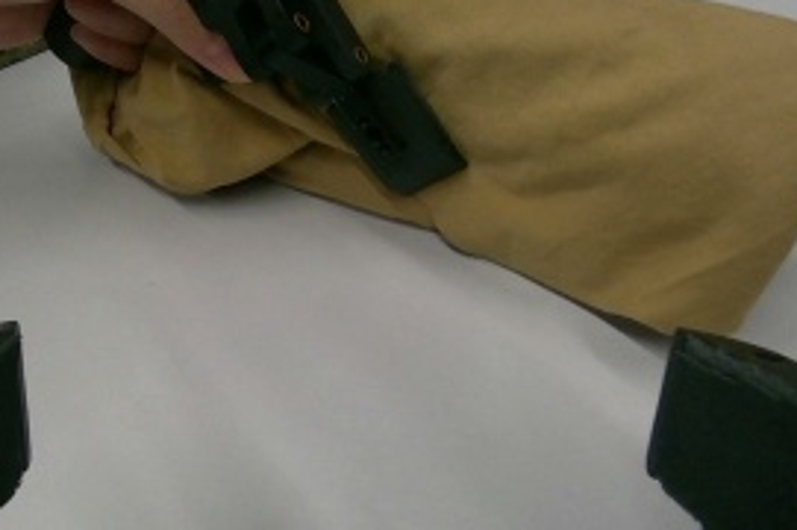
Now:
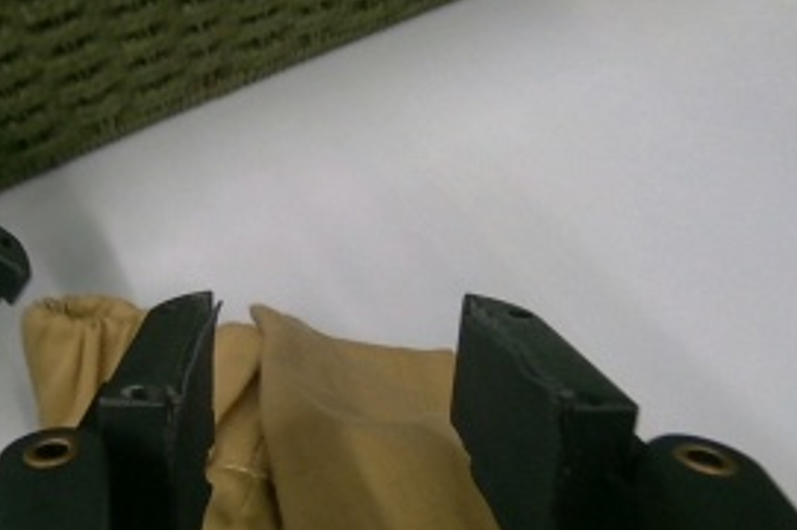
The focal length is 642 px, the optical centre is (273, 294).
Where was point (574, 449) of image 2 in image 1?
on the gripper
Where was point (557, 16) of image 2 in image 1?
out of view
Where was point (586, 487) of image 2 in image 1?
on the gripper
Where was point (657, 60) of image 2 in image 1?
out of view
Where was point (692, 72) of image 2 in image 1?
out of view
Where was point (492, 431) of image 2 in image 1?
on the gripper
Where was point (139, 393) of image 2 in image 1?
on the gripper
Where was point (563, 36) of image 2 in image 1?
out of view
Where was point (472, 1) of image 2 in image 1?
out of view
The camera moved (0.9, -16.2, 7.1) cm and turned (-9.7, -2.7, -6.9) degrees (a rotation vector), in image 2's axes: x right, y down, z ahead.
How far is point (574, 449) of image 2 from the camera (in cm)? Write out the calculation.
Match in image 1: it moves with the camera, so can't triangulate
Depth: about 7.0 cm
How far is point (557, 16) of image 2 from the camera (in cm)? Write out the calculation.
Match in image 1: out of view, so can't triangulate
Depth: about 28.6 cm
